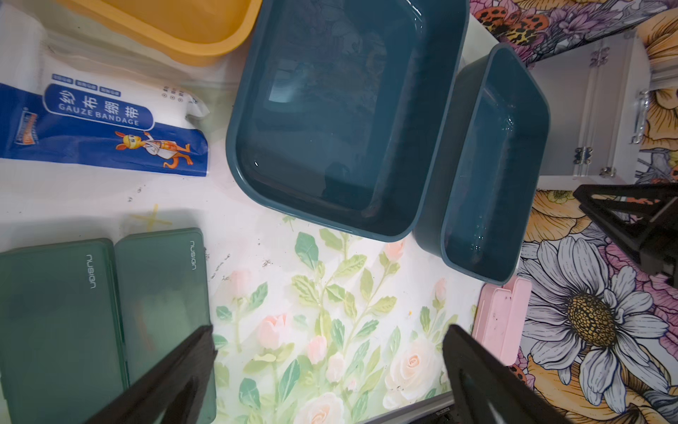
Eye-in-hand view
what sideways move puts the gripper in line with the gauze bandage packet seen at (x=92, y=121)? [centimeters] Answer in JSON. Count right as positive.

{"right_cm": -18.5}

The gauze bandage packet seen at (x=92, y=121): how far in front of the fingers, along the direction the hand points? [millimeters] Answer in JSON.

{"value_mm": 129}

